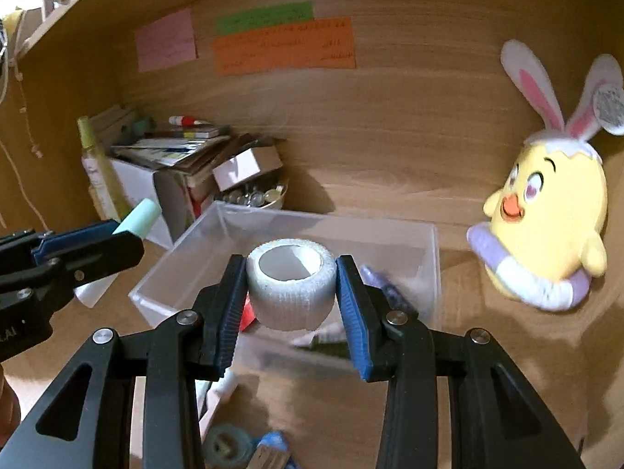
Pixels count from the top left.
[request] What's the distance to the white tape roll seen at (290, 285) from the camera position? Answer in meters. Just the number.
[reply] 0.102
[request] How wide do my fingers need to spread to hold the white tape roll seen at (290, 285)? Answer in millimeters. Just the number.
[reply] 34
